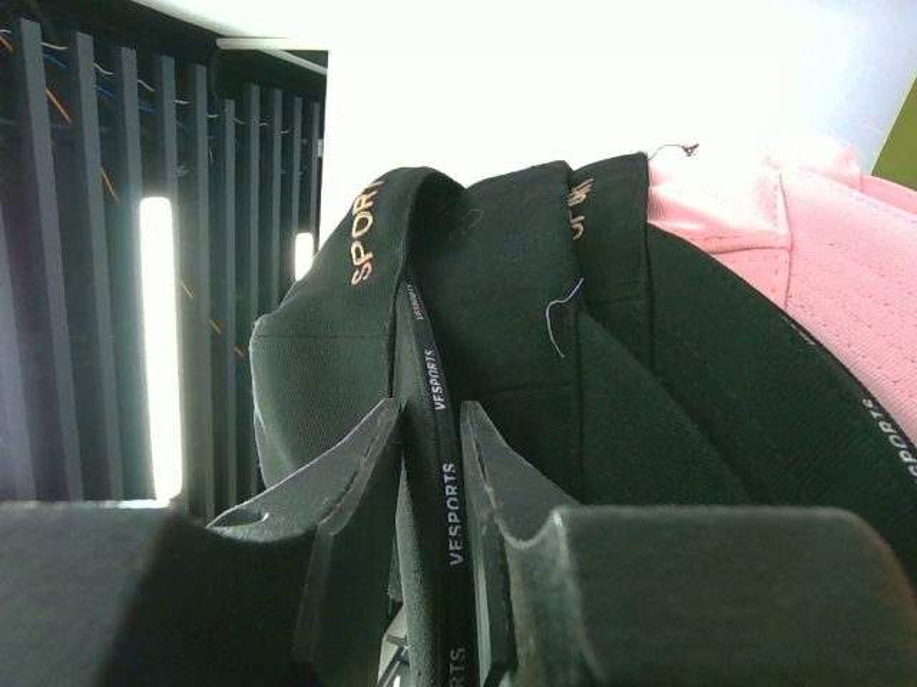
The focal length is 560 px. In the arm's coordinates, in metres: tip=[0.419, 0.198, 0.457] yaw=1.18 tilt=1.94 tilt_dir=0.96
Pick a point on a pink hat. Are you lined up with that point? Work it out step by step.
Pink hat: at (820, 235)
Going straight down, the gripper lands at: (601, 462)
Error right in the picture ≈ 0.059 m
Error up in the picture ≈ -0.041 m (as if seen from straight overhead; perspective puts the point's pixel above the landing spot)
Picture right, in the arm's axes = (cos(yaw), sin(yaw)) = (cos(1.18), sin(1.18)) = (0.381, 0.925)
Picture up, in the arm's axes = (-sin(yaw), cos(yaw)) = (-0.925, 0.381)
Move = error right · picture right + error up · picture up = 0.059 · (0.381, 0.925) + (-0.041) · (-0.925, 0.381) = (0.060, 0.039) m
Target = tip + move = (0.419, 0.198) + (0.060, 0.039) = (0.479, 0.237) m
Length of the move = √(0.060² + 0.039²) = 0.072 m
Lined up (within 0.02 m)? 0.072 ≥ 0.02, so no
